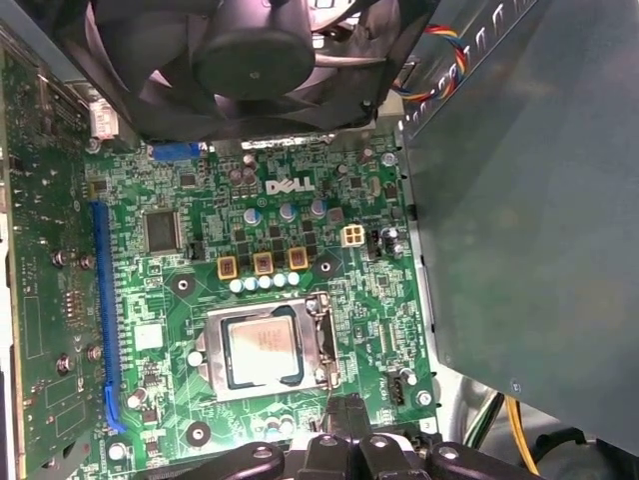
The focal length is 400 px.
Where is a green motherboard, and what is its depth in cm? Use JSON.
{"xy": [254, 270], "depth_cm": 20.8}
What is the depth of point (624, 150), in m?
0.094
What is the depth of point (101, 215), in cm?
19.6
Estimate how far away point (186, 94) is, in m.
0.145
